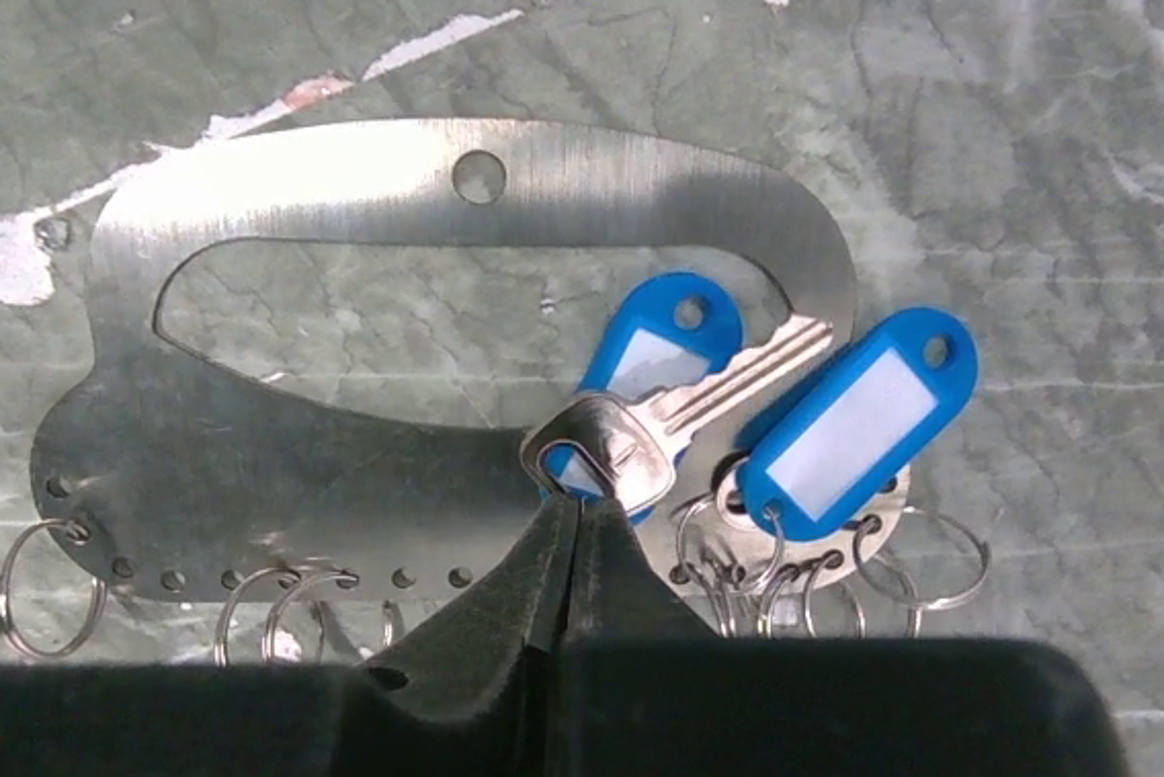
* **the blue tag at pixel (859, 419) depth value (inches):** 5.8
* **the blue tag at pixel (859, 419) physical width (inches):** 0.9
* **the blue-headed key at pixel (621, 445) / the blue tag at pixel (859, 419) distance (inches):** 1.6
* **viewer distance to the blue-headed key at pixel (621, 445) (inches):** 5.9
